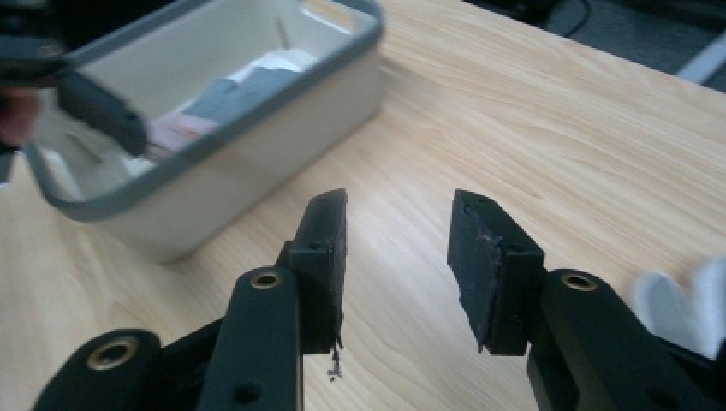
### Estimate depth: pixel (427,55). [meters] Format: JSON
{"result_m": 0.390}

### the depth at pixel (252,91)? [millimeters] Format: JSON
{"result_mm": 354}

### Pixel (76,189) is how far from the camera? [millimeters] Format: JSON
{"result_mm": 267}

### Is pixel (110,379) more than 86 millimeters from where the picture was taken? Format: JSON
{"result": false}

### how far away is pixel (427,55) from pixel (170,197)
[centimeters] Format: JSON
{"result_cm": 28.9}

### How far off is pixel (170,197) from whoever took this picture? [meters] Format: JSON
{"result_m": 0.238}

